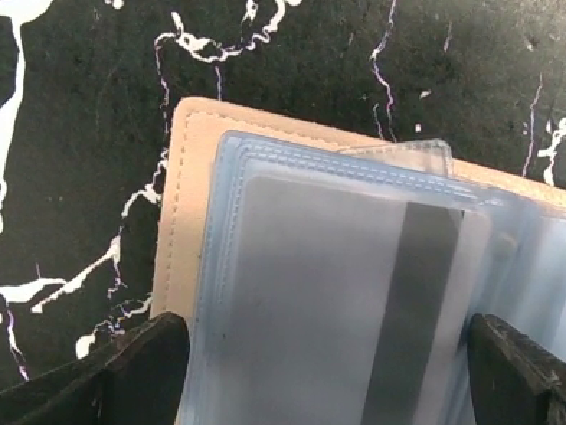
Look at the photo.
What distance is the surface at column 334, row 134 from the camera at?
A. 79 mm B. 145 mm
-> B
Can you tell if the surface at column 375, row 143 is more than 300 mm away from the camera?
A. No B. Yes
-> A
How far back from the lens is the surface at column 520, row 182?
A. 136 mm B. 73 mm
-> A
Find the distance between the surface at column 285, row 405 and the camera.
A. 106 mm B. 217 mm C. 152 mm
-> C
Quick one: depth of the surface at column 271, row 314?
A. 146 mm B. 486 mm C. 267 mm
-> A
